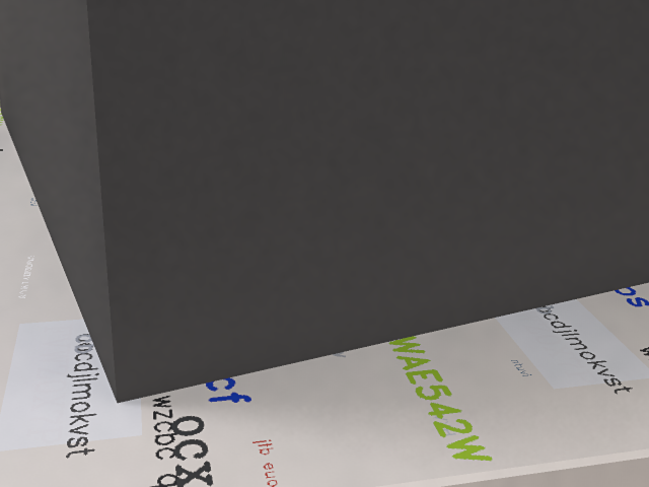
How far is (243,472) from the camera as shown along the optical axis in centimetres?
26.0

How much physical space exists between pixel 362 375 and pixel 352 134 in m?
0.095

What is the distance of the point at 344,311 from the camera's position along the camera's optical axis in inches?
12.61

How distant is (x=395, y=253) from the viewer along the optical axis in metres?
0.320

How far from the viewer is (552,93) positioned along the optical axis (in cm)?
32.2

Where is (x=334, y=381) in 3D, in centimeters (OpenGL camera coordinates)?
(0.4, -5.4, -30.9)

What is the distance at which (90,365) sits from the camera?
1.024 ft

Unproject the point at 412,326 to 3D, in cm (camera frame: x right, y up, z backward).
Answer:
(3.8, -3.5, -34.0)

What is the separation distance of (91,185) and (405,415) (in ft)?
0.452

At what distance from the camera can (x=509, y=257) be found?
0.349m

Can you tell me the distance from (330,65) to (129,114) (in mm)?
70

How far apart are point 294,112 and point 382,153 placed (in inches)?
1.62

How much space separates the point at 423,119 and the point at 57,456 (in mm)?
175

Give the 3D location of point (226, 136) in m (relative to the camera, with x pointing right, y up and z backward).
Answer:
(-0.033, 0.036, -0.268)

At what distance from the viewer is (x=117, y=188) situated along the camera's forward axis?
0.259 m

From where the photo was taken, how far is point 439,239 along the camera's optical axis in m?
0.327

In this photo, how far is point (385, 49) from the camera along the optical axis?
0.280 m

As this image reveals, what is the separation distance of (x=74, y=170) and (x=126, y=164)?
56mm
